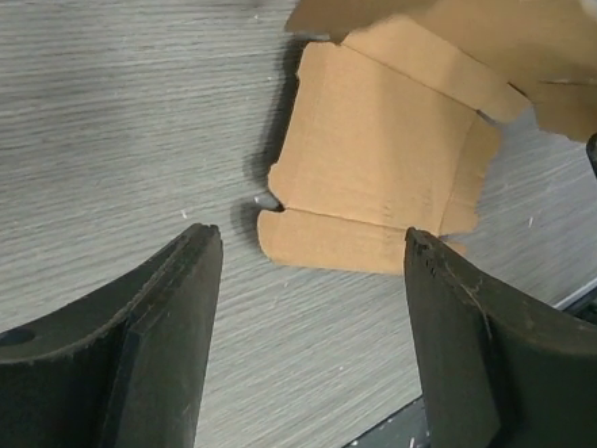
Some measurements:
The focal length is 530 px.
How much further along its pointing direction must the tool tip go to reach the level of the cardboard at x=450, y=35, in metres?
The cardboard at x=450, y=35 is 0.142 m ahead.
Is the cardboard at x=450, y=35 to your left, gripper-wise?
No
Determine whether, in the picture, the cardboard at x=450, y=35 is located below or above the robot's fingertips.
The cardboard at x=450, y=35 appears above the robot's fingertips in the picture.
